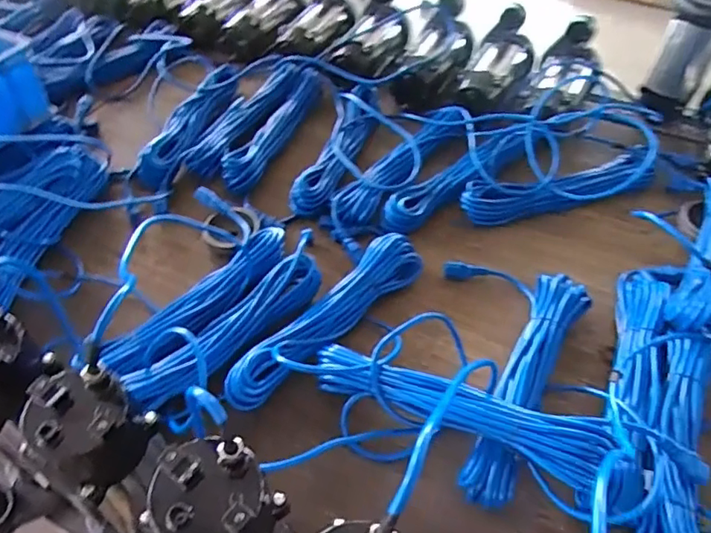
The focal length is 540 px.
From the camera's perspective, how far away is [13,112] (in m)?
0.965

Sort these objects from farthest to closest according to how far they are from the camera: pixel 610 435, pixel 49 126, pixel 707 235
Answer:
pixel 49 126
pixel 707 235
pixel 610 435

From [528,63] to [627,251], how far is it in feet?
1.675

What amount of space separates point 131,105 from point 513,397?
97.3cm

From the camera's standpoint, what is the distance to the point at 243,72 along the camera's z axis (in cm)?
116.6

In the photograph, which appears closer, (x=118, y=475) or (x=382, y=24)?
(x=118, y=475)

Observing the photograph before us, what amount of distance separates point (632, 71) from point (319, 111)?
0.646 meters

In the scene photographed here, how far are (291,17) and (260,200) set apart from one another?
0.559 meters

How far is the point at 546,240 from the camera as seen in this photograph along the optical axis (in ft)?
2.984

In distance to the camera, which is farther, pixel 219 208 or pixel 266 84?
pixel 266 84

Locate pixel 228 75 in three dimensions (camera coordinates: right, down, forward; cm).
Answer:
(-27.7, -41.4, 116.4)

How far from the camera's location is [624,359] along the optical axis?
2.364 ft

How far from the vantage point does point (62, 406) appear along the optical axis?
1.454 feet

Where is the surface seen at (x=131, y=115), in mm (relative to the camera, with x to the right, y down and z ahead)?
(-483, -325, 1145)

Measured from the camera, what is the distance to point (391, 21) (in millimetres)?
1284

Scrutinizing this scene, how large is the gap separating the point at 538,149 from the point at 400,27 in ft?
1.734

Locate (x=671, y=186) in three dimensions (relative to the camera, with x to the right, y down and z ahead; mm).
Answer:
(542, -138, 970)

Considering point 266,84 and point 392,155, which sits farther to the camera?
point 266,84

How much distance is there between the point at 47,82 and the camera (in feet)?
3.593

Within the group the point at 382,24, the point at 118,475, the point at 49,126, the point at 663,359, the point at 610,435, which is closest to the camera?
the point at 118,475

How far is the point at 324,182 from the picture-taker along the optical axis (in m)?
0.937

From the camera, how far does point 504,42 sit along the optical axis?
1.190 m

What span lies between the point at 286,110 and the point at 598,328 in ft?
2.279
